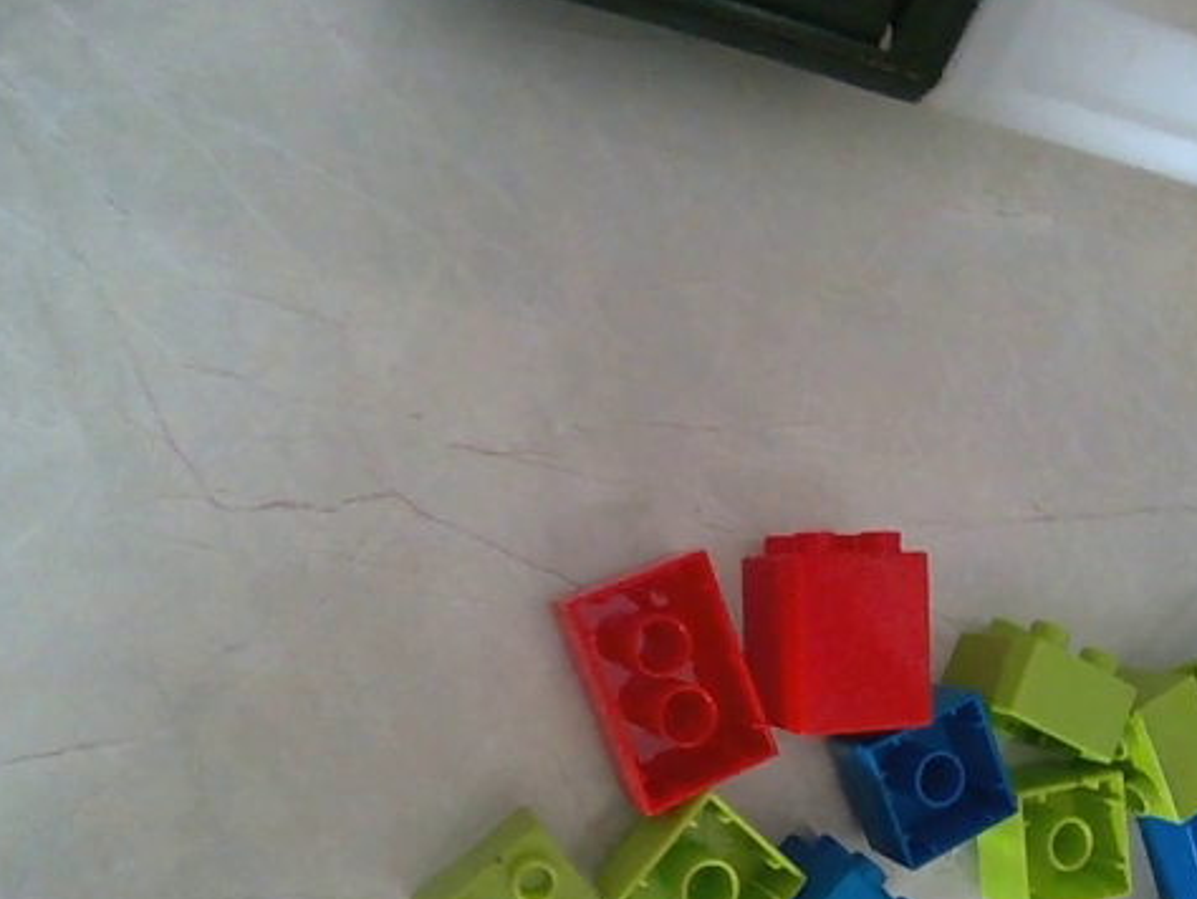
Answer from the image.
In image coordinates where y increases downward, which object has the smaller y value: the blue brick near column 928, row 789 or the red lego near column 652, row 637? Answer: the red lego
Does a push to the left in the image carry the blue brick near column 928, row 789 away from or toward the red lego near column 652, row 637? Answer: toward
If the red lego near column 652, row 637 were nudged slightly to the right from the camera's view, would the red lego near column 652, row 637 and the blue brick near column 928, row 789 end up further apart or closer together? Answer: closer together
